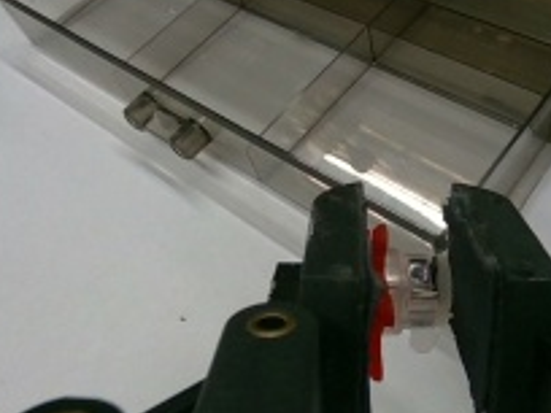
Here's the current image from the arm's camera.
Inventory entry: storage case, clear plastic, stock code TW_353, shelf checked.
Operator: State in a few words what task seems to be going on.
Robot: Gripping a small red-and-clear part
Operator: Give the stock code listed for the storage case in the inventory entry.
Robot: The stock code listed for the storage case is TW_353.
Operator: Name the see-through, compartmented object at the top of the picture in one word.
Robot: Organizer
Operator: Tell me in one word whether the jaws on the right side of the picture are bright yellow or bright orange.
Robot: Neither
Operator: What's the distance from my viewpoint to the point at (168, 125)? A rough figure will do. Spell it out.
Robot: twenty-one centimetres
